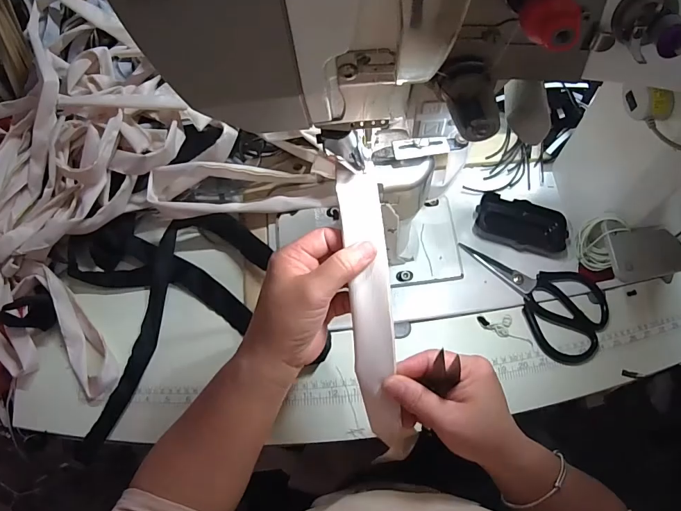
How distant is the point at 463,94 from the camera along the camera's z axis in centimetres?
16.6

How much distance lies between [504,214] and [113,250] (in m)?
0.489

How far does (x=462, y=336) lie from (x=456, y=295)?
0.146 ft

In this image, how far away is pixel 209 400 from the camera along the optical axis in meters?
0.297

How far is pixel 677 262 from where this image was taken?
354 millimetres

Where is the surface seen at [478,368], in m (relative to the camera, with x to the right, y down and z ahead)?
(0.098, 0.081, 0.287)

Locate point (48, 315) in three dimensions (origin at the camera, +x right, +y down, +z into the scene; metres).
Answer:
(-0.379, 0.083, 0.459)

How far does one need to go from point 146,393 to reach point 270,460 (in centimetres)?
19.8

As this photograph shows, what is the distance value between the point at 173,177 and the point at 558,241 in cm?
46.9

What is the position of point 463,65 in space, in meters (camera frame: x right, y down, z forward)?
(0.053, -0.080, 0.164)

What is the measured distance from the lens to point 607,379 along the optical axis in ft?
1.306

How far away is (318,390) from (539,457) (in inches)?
8.88

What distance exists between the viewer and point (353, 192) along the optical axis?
304 millimetres

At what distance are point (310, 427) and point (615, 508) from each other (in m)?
0.318

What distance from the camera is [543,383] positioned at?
0.405m

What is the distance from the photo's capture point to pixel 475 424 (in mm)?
271

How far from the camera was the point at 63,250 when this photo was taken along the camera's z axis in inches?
19.47

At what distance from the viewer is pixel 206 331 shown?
0.457 metres
